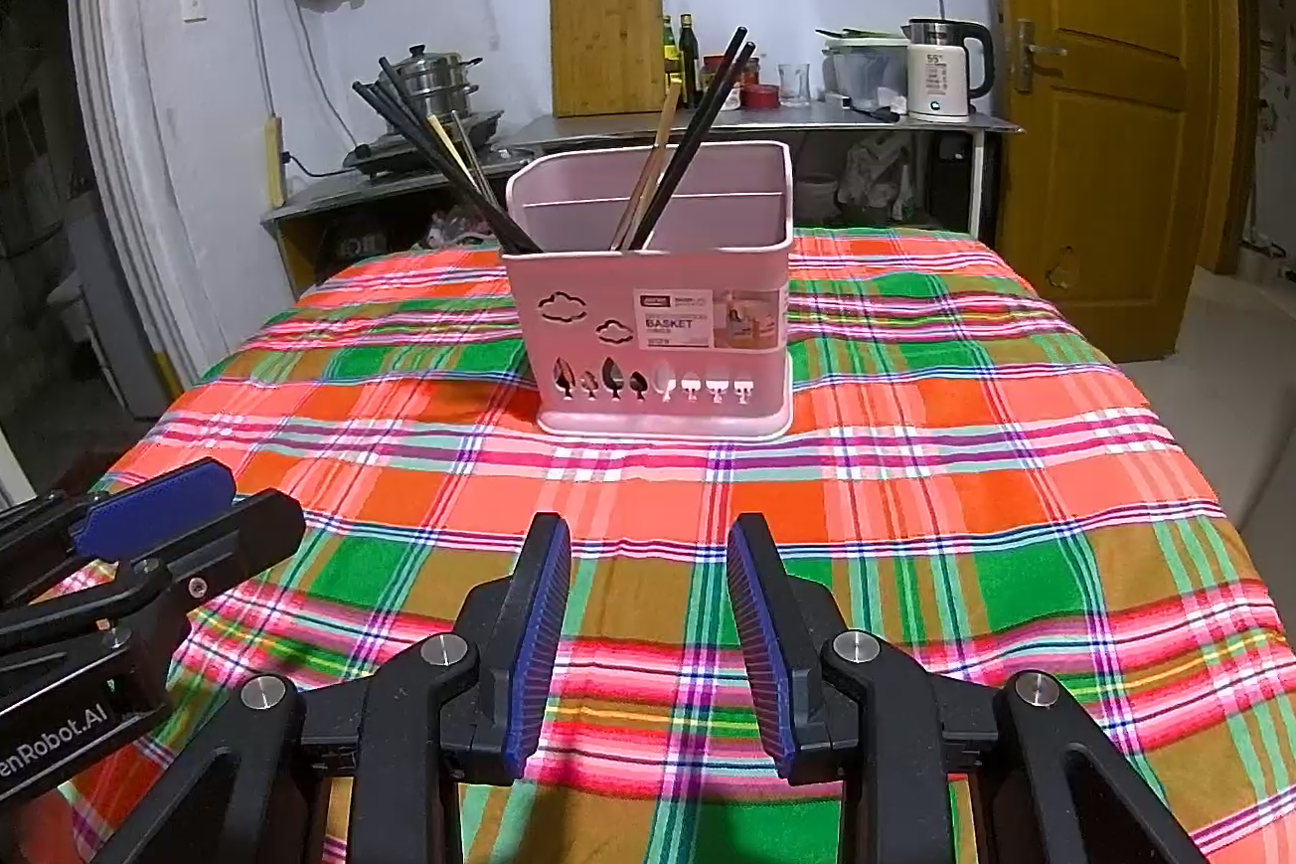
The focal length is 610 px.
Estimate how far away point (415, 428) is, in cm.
35.9
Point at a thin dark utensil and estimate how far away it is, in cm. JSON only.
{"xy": [700, 126], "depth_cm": 23.7}
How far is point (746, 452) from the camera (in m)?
0.31
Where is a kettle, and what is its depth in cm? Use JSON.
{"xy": [943, 90], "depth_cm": 110.7}
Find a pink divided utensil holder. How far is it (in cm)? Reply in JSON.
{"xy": [667, 337], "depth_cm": 30.5}
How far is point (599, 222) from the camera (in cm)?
32.2
